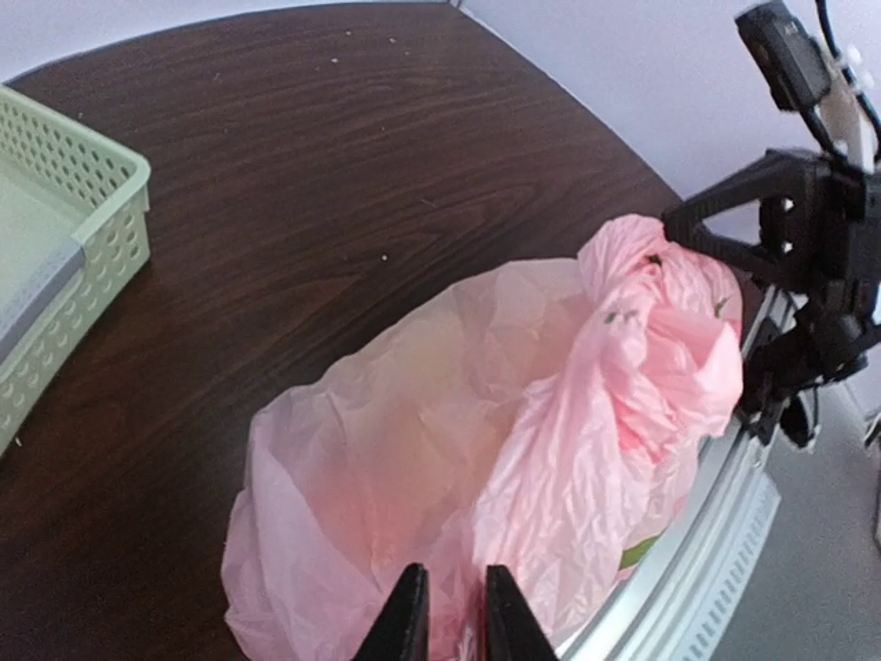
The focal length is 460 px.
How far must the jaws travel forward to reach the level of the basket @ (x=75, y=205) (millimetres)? Estimated 206 millimetres.
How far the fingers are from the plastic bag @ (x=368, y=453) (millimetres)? roughly 152 millimetres
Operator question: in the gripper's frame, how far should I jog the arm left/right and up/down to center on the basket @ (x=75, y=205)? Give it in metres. It's 0.281 metres left and 0.076 metres up in the gripper's frame.
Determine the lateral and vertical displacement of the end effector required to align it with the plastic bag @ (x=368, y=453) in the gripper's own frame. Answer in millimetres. Go 47 millimetres left and 64 millimetres down.
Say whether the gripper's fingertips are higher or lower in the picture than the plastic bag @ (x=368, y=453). In the picture, the gripper's fingertips appear lower than the plastic bag @ (x=368, y=453).
